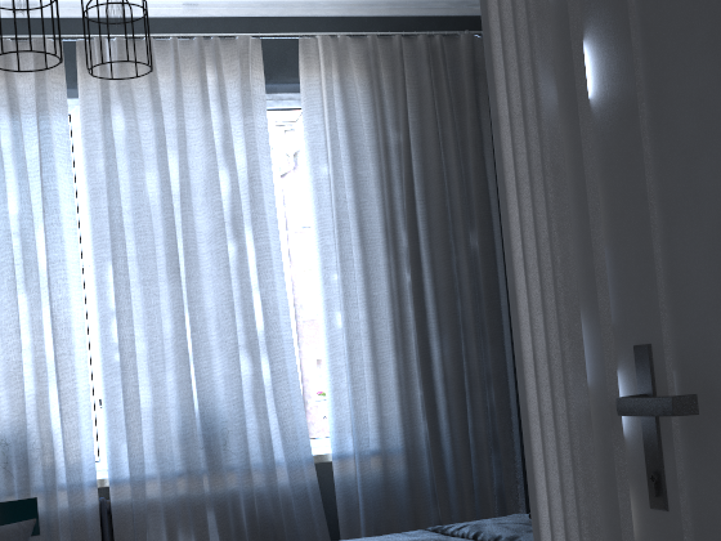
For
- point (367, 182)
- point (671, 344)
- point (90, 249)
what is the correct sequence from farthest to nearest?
point (367, 182) > point (90, 249) > point (671, 344)

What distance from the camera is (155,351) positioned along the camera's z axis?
4.98 metres

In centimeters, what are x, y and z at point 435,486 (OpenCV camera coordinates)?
(35, 101, 529)

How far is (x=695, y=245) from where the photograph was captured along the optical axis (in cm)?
135

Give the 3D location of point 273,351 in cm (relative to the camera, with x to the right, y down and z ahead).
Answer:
(-39, 36, 511)

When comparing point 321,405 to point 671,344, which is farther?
point 321,405

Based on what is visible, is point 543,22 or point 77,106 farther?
point 77,106

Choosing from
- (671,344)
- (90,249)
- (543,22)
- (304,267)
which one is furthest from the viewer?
(304,267)

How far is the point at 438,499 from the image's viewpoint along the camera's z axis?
528cm

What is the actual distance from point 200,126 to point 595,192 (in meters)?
3.84

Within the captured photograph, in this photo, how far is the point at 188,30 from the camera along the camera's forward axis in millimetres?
5465

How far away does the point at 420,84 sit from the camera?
5.53m

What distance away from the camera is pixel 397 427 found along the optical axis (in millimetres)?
5295

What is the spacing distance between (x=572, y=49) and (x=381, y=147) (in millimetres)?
3867

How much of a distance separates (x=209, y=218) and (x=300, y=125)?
0.89 metres

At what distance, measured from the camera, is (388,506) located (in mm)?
5222

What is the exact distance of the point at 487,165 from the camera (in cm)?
558

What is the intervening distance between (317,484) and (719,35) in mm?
4079

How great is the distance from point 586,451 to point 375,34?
4.16 metres

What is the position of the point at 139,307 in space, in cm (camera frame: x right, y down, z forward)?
(-98, 16, 502)

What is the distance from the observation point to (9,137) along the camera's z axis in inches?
195

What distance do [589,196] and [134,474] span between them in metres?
3.71
